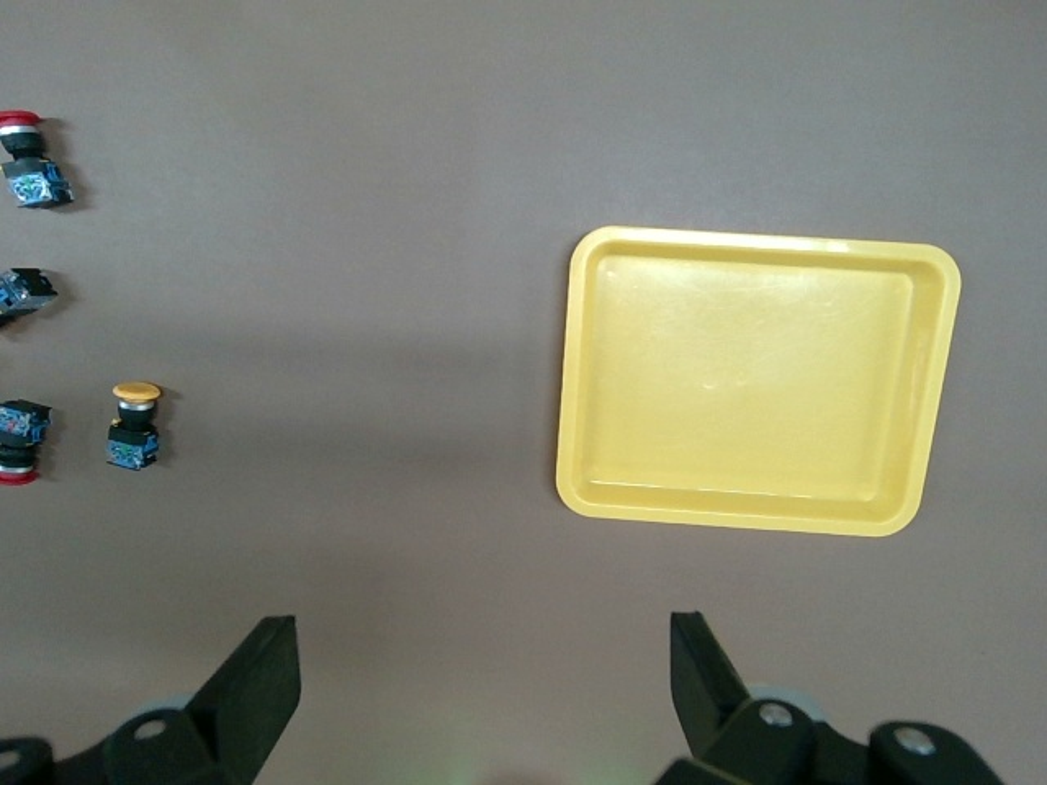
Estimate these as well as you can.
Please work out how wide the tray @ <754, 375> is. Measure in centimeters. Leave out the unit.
33.6

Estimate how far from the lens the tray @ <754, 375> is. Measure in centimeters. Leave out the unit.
58.3

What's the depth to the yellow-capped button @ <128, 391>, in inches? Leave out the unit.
23.0

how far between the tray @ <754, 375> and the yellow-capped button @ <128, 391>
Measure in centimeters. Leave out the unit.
58.2

